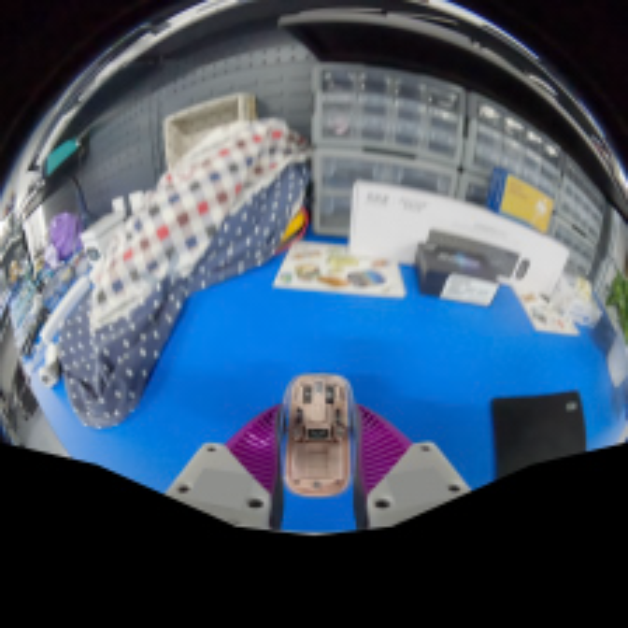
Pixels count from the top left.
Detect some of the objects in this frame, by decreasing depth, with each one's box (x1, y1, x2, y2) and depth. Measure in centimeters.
sticker sheet: [275, 241, 407, 297]; 43.9 cm
white box: [350, 182, 569, 297]; 39.9 cm
white card: [440, 275, 499, 306]; 35.1 cm
checkered and polka-dot cloth: [59, 121, 308, 429]; 35.0 cm
black box: [415, 233, 519, 306]; 35.0 cm
purple object: [359, 407, 412, 493]; 10.3 cm
purple object: [227, 407, 280, 493]; 10.0 cm

